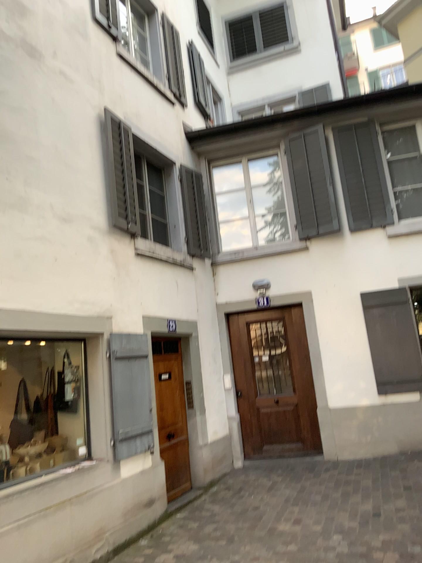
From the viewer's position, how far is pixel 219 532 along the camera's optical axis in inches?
170

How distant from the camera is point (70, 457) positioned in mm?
4293

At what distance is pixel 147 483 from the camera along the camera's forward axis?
4852mm

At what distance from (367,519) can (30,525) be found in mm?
2787

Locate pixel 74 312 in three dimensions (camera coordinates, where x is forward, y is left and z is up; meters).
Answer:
(4.29, 1.25, -0.30)

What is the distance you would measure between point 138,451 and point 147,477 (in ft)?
1.07

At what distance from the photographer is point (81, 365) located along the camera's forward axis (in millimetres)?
4645

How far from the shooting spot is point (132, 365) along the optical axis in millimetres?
4809

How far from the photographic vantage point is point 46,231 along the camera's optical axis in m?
4.16

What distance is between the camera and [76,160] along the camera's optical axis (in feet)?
15.6

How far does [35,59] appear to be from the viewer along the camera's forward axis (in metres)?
4.37

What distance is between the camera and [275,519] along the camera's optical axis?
175 inches

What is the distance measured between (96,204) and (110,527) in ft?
10.2

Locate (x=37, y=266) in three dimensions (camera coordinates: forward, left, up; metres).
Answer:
(3.98, 1.48, 0.12)

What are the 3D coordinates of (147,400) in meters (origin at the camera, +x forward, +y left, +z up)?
(4.93, 0.68, -1.26)
